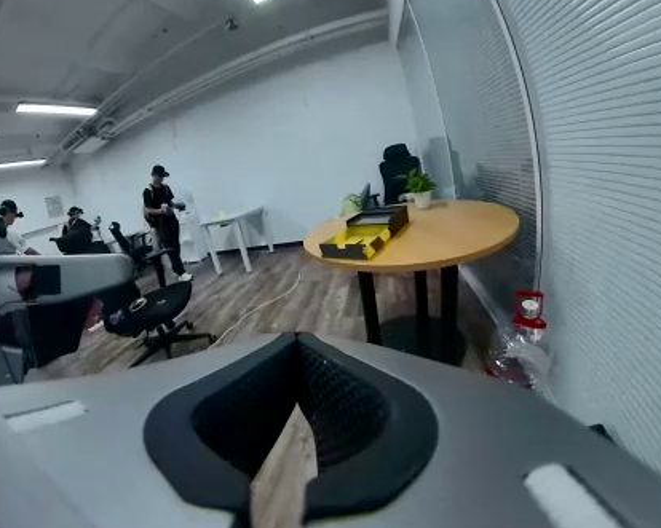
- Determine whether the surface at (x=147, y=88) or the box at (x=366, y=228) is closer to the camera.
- The box at (x=366, y=228).
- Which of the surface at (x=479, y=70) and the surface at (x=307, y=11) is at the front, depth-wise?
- The surface at (x=479, y=70).
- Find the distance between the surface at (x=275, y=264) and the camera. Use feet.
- 10.2 ft.
